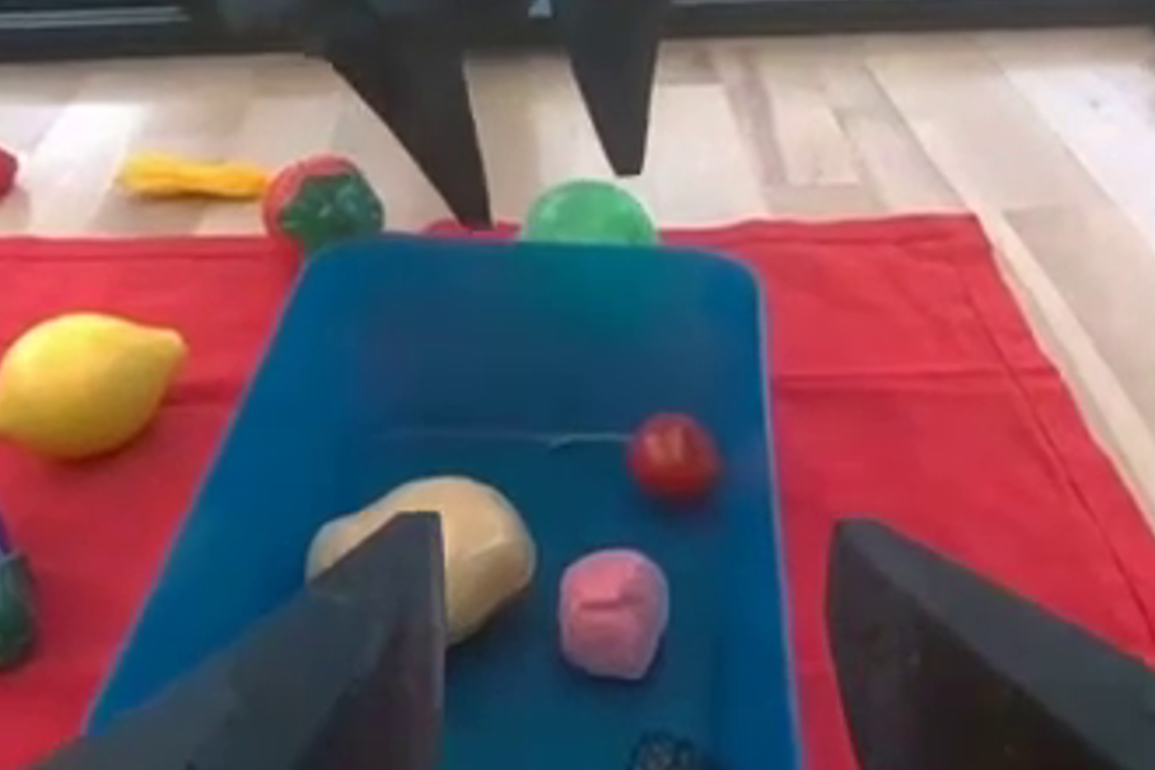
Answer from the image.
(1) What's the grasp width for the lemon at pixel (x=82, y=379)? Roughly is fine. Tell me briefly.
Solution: roughly 5 cm
